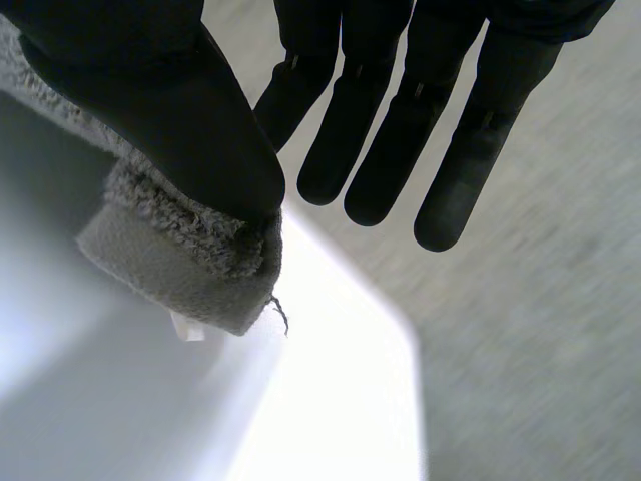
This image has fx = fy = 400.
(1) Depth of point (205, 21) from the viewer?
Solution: Approx. 56.3 cm
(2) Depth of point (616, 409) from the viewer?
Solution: Approx. 61.1 cm
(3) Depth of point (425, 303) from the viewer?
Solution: Approx. 62.3 cm
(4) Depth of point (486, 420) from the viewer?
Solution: Approx. 66.5 cm
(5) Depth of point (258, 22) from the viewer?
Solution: Approx. 54.8 cm
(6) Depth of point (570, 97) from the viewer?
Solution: Approx. 49.7 cm
